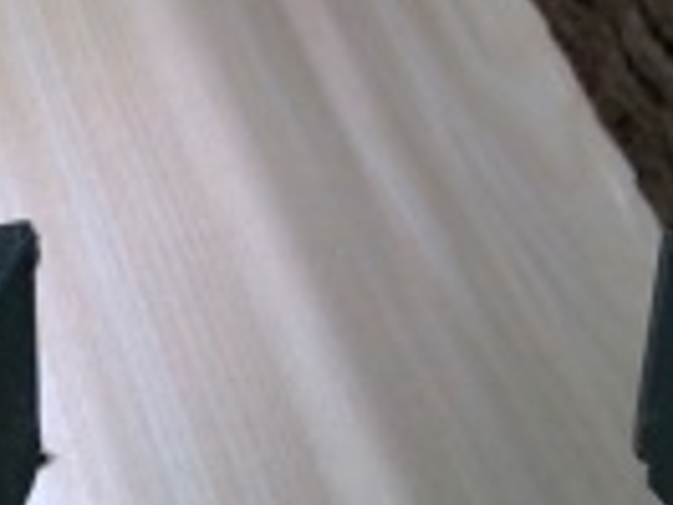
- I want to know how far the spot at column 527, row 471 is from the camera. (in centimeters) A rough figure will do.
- 20 centimeters.
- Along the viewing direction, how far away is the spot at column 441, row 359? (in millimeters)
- 207 millimeters.
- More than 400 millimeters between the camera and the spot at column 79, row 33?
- No.
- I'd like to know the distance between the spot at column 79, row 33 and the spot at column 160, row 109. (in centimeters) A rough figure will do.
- 3 centimeters.
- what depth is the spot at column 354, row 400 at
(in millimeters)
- 203 millimeters.
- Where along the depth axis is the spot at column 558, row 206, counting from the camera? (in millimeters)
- 221 millimeters.
